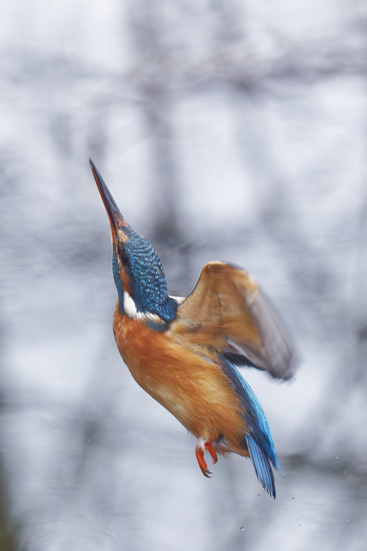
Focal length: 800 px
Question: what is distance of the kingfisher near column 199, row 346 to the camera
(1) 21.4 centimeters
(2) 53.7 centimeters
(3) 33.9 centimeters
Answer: (3)

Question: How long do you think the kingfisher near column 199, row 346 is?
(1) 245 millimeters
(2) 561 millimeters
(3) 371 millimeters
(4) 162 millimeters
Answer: (4)

